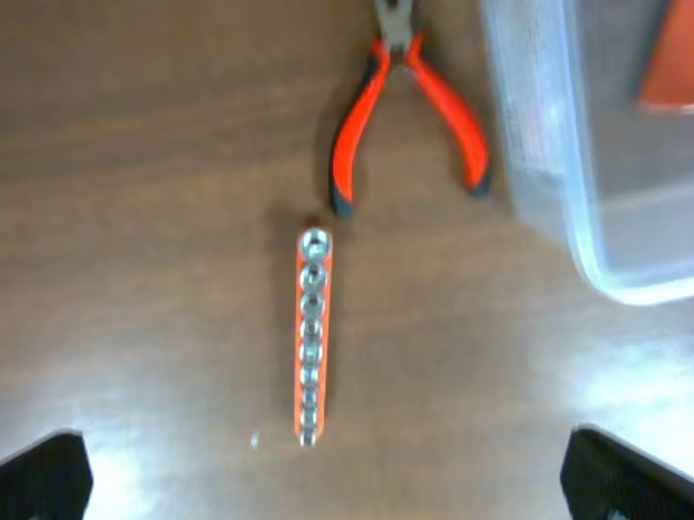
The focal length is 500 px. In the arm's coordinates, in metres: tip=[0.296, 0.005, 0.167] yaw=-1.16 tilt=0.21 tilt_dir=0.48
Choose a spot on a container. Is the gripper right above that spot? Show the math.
Container: pixel (676, 198)
Going straight down, the gripper lands at: (334, 263)
Gap right in the picture ≈ 0.179 m
Gap up in the picture ≈ 0.035 m
Picture right, in the arm's axes = (cos(yaw), sin(yaw)) = (cos(-1.16), sin(-1.16)) = (0.399, -0.917)
Picture up, in the arm's axes = (-sin(yaw), cos(yaw)) = (0.917, 0.399)
Move = gap right · picture right + gap up · picture up = 0.179 · (0.399, -0.917) + 0.035 · (0.917, 0.399) = (0.104, -0.150) m
New position = tip + move = (0.296, 0.005) + (0.104, -0.150) = (0.400, -0.145) m
Distance to move = √(0.104² + (-0.150)²) = 0.183 m
Lined up (within 0.02 m)? 0.183 ≥ 0.02, so no
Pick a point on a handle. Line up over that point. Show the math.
Handle: pixel (378, 67)
Going straight down, the gripper lands at: (334, 263)
Gap right in the picture ≈ 0.021 m
Gap up in the picture ≈ 0.096 m
Picture right, in the arm's axes = (cos(yaw), sin(yaw)) = (cos(-1.16), sin(-1.16)) = (0.399, -0.917)
Picture up, in the arm's axes = (-sin(yaw), cos(yaw)) = (0.917, 0.399)
Move = gap right · picture right + gap up · picture up = 0.021 · (0.399, -0.917) + 0.096 · (0.917, 0.399) = (0.096, 0.019) m
New position = tip + move = (0.296, 0.005) + (0.096, 0.019) = (0.392, 0.024) m
Distance to move = √(0.096² + 0.019²) = 0.098 m
Lined up before moving (within 0.02 m)? 0.098 ≥ 0.02, so no
